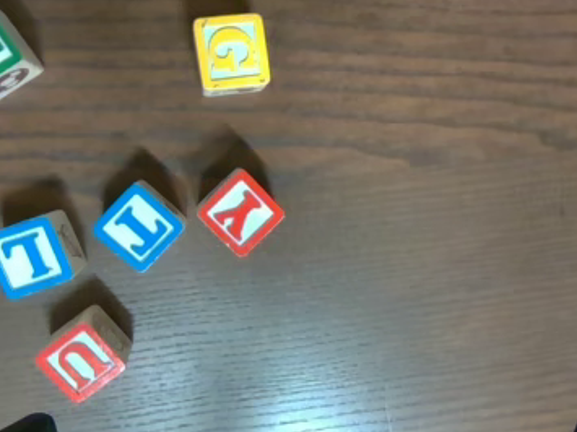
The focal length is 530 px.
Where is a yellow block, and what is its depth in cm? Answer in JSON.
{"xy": [228, 34], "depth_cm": 22.9}
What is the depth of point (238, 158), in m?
0.270
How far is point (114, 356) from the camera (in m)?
0.246
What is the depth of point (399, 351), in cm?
31.0
